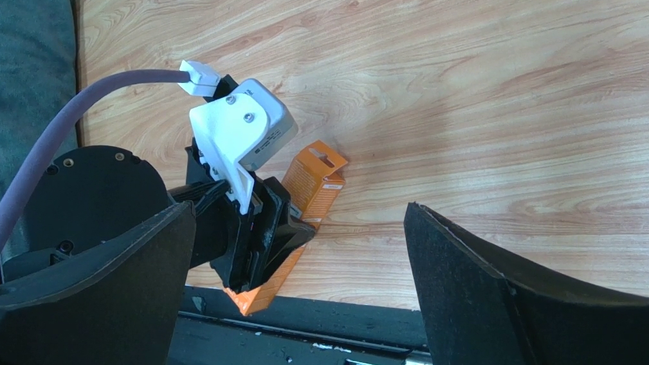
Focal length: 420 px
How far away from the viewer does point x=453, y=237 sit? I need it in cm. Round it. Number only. 11
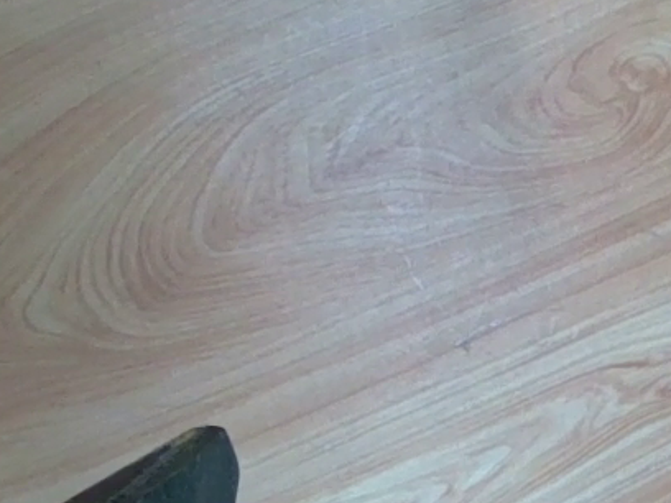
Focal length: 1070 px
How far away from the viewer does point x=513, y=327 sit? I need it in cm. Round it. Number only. 28
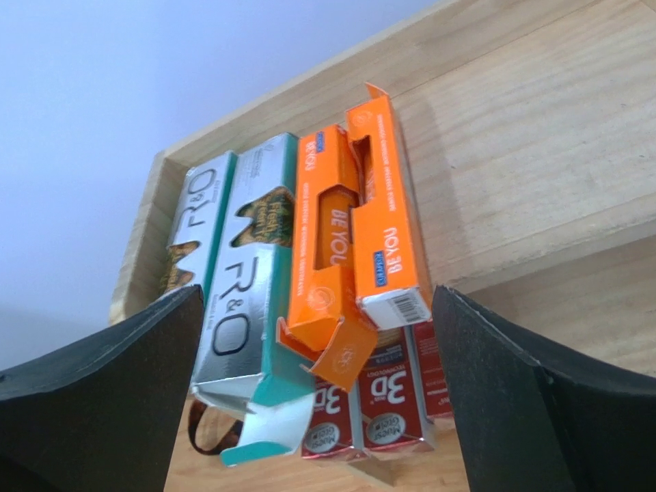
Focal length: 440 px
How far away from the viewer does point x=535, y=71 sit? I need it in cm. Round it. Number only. 30
